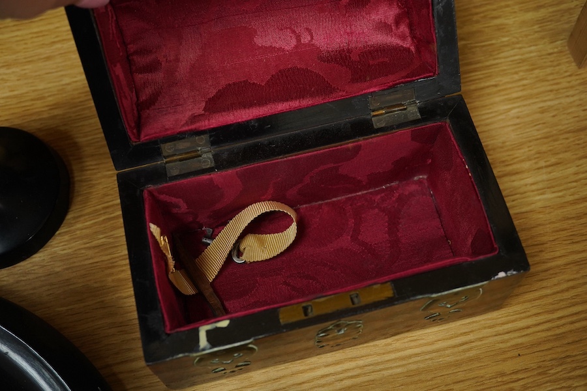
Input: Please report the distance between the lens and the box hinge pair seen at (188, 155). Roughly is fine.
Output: Approximately 47cm.
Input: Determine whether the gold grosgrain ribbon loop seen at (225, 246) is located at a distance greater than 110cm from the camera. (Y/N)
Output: N.
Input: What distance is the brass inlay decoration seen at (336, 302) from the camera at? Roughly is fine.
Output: Approximately 43cm.
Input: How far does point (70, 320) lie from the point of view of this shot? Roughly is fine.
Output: Approximately 50cm.
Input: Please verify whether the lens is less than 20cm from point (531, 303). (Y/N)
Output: N.
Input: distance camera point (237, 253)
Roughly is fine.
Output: Approximately 51cm.
